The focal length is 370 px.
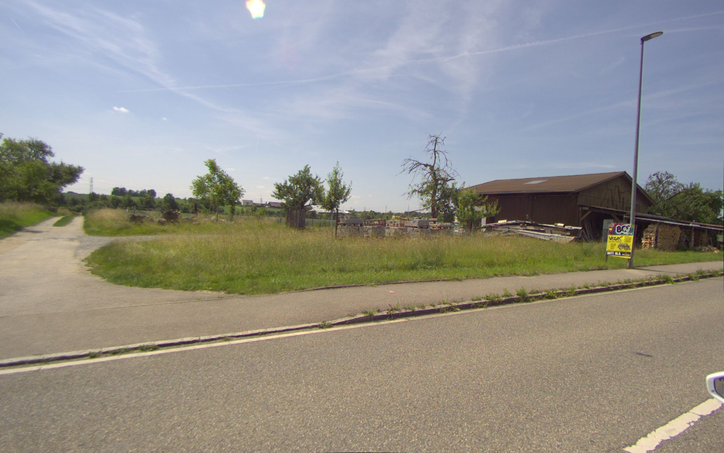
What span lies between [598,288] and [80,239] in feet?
67.7

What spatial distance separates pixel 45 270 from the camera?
9518 millimetres

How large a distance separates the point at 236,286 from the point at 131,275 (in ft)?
9.77

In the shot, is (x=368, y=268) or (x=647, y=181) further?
(x=647, y=181)

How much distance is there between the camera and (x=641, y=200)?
40.2m

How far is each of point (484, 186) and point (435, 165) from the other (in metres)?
17.1

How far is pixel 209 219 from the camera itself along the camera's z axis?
26.2 meters

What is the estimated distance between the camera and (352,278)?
801 centimetres

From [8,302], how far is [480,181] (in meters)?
45.2

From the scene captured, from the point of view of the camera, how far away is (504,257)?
494 inches

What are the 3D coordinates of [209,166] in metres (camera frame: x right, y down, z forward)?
(-13.26, -5.12, 31.69)

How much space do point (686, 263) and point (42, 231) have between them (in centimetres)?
3119

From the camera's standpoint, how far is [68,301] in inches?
230

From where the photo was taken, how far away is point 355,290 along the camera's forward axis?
722 centimetres

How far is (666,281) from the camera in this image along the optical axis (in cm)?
1091

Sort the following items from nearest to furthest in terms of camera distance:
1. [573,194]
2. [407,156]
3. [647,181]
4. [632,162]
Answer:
[632,162], [407,156], [573,194], [647,181]

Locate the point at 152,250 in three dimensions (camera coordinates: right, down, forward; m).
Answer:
(-6.40, 0.63, 11.17)

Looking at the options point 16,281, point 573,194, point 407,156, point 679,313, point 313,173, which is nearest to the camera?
point 679,313

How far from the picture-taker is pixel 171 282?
7553mm

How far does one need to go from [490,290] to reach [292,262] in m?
4.52

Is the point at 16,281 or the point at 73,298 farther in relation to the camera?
the point at 16,281

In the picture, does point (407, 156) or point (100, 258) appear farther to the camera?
point (407, 156)

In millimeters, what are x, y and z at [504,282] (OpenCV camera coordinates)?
(3340, 1208, 8853)
